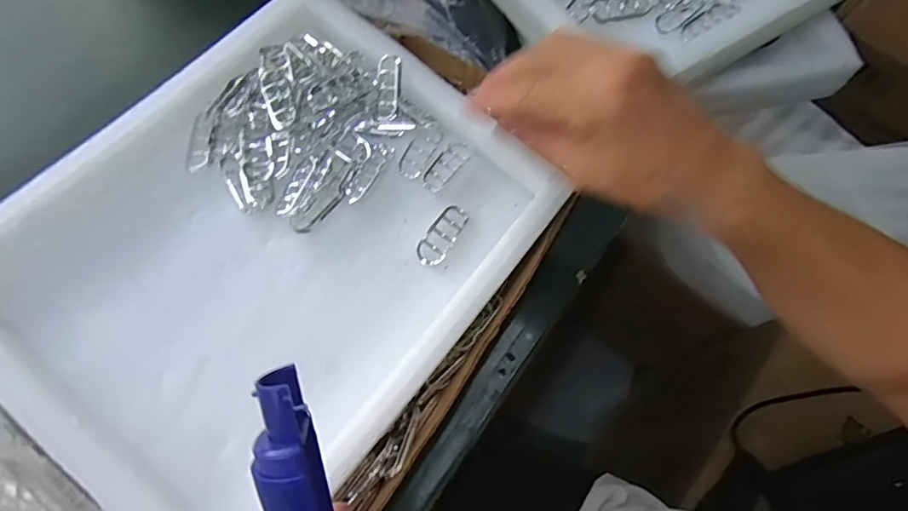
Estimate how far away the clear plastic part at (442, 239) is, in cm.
38.1
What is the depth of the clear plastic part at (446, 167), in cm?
40.3
